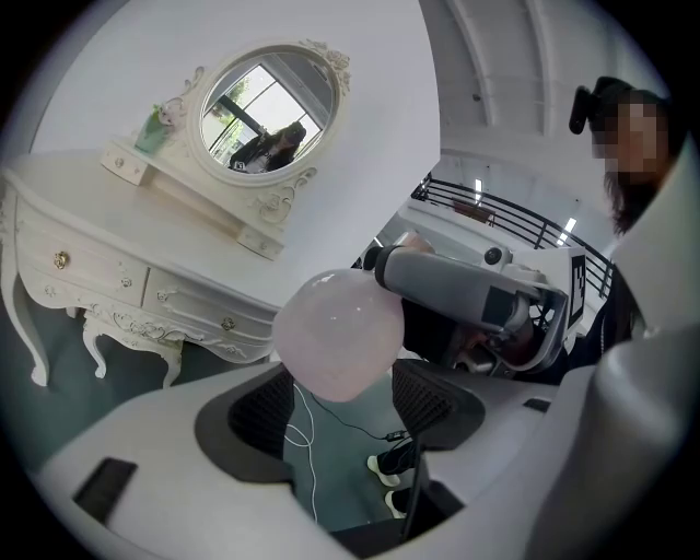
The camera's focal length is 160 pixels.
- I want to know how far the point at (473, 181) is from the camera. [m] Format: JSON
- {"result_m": 3.901}
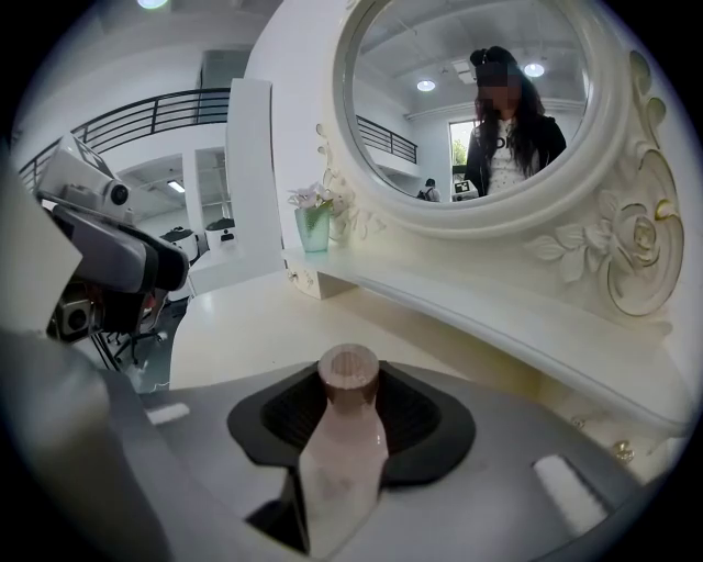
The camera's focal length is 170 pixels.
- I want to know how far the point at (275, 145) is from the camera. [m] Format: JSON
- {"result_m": 0.732}
